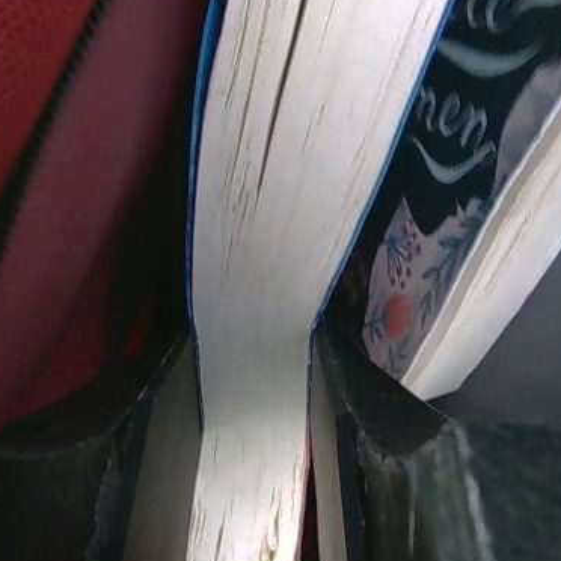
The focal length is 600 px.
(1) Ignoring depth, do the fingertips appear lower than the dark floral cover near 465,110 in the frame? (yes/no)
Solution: Yes
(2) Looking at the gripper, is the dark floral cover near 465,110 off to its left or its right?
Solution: right
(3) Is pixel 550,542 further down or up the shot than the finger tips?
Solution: Down
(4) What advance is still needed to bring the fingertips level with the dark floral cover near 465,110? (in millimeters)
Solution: 13
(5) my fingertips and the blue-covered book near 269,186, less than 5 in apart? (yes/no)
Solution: Yes
